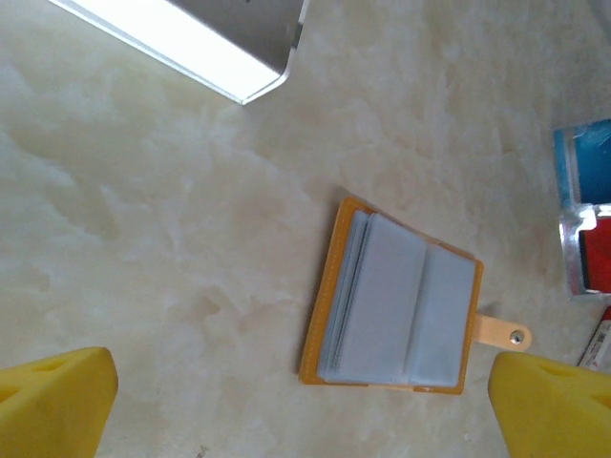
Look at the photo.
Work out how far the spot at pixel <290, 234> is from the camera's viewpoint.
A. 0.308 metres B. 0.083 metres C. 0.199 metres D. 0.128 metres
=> C.
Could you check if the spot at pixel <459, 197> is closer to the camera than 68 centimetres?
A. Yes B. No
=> A.
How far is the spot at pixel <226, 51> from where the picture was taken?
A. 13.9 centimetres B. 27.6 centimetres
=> A.
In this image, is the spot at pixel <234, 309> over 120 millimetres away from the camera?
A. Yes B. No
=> A.
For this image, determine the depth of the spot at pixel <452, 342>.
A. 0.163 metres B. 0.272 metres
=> B.
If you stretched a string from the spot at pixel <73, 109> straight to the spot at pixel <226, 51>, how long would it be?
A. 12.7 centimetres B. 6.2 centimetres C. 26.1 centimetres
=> B.
